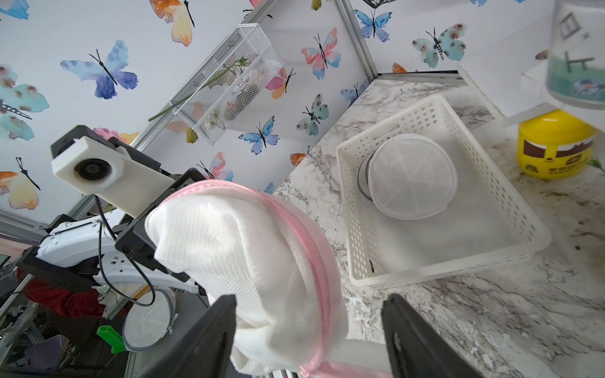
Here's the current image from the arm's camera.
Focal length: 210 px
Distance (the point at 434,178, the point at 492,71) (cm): 17
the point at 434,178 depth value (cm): 39
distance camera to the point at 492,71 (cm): 31
